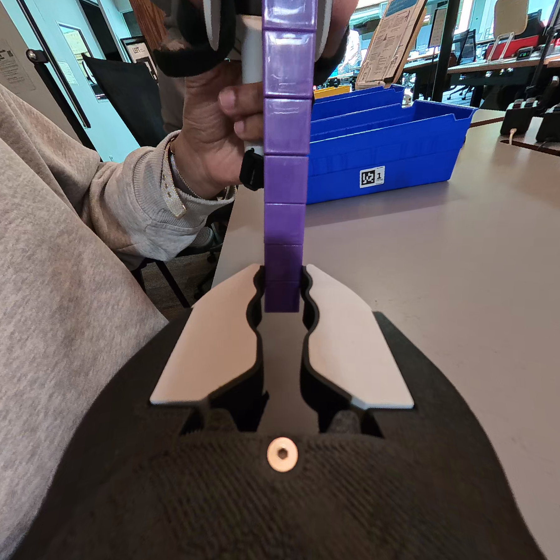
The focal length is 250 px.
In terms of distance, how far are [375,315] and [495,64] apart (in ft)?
9.144

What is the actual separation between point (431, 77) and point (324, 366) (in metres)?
4.868

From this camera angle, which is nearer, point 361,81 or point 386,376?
point 386,376

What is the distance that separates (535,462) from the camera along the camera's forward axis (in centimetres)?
13.3

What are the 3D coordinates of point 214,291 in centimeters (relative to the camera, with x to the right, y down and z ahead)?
(-2.7, 0.5, 10.6)

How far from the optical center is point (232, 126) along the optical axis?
0.211 meters

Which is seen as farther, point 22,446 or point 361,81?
point 361,81

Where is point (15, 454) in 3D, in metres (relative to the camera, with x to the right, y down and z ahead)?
(-0.147, 0.098, 0.142)

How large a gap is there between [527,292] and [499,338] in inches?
2.63

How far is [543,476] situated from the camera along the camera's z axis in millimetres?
127

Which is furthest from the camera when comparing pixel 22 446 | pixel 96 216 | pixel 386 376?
pixel 96 216

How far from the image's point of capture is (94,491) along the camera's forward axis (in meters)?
0.049

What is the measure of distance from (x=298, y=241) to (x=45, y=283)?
0.193m

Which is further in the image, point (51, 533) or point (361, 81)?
point (361, 81)

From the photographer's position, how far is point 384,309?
0.235 metres

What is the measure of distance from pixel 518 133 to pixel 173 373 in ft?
2.647

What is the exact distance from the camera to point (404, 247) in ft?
0.999

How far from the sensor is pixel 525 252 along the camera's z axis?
0.844 feet

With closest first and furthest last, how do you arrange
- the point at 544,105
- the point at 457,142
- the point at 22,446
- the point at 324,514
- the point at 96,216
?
the point at 324,514 < the point at 22,446 < the point at 96,216 < the point at 457,142 < the point at 544,105

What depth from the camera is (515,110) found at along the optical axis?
0.524 meters

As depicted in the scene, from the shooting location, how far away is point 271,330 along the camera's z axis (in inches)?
9.55

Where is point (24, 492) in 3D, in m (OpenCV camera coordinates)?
(-0.141, 0.118, 0.140)

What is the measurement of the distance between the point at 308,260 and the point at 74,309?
0.783 ft
